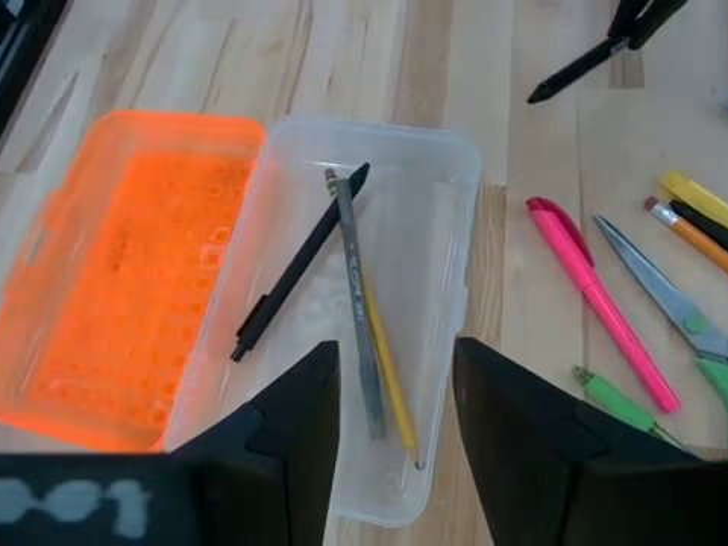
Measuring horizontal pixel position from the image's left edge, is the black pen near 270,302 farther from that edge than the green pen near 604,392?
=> No
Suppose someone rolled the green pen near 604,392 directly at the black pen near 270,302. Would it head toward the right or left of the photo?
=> Left
